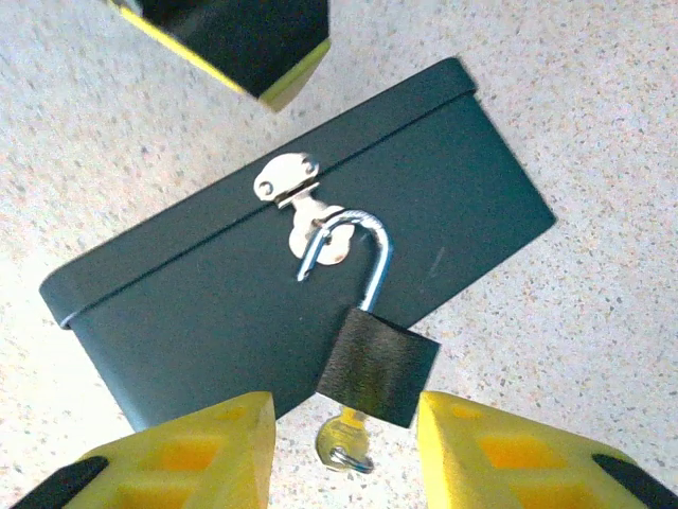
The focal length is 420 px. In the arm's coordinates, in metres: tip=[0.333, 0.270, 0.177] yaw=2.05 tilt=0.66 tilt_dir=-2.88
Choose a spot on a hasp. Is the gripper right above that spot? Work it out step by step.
Hasp: at (287, 178)
Going straight down, the gripper lands at: (330, 396)
Gap right in the picture ~ -0.013 m
Gap up in the picture ~ 0.069 m
Picture right, in the arm's axes = (cos(yaw), sin(yaw)) = (cos(2.05), sin(2.05)) = (-0.461, 0.887)
Picture up, in the arm's axes = (-sin(yaw), cos(yaw)) = (-0.887, -0.461)
Move = gap right * picture right + gap up * picture up = -0.013 * (-0.461, 0.887) + 0.069 * (-0.887, -0.461) = (-0.055, -0.043) m
Target = tip + move = (0.333, 0.270) + (-0.055, -0.043) = (0.278, 0.227) m
Length of the move = sqrt((-0.055)**2 + (-0.043)**2) = 0.070 m
Lined up (within 0.02 m)? 0.070 >= 0.02, so no
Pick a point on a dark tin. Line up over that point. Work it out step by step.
Dark tin: at (180, 309)
Going straight down, the gripper lands at: (330, 396)
Gap right in the picture ~ -0.045 m
Gap up in the picture ~ 0.026 m
Picture right, in the arm's axes = (cos(yaw), sin(yaw)) = (cos(2.05), sin(2.05)) = (-0.461, 0.887)
Picture up, in the arm's axes = (-sin(yaw), cos(yaw)) = (-0.887, -0.461)
Move = gap right * picture right + gap up * picture up = -0.045 * (-0.461, 0.887) + 0.026 * (-0.887, -0.461) = (-0.002, -0.052) m
Target = tip + move = (0.333, 0.270) + (-0.002, -0.052) = (0.331, 0.218) m
Length of the move = sqrt((-0.002)**2 + (-0.052)**2) = 0.052 m
Lined up before the move (within 0.02 m)? 0.052 >= 0.02, so no
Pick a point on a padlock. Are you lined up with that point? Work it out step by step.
Padlock: at (375, 365)
Going straight down, the gripper lands at: (330, 396)
Gap right in the picture ~ 0.013 m
Gap up in the picture ~ 0.009 m
Picture right, in the arm's axes = (cos(yaw), sin(yaw)) = (cos(2.05), sin(2.05)) = (-0.461, 0.887)
Picture up, in the arm's axes = (-sin(yaw), cos(yaw)) = (-0.887, -0.461)
Move = gap right * picture right + gap up * picture up = 0.013 * (-0.461, 0.887) + 0.009 * (-0.887, -0.461) = (-0.014, 0.007) m
Target = tip + move = (0.333, 0.270) + (-0.014, 0.007) = (0.319, 0.277) m
Length of the move = sqrt((-0.014)**2 + 0.007**2) = 0.016 m
Lined up (within 0.02 m)? 0.016 < 0.02, so yes
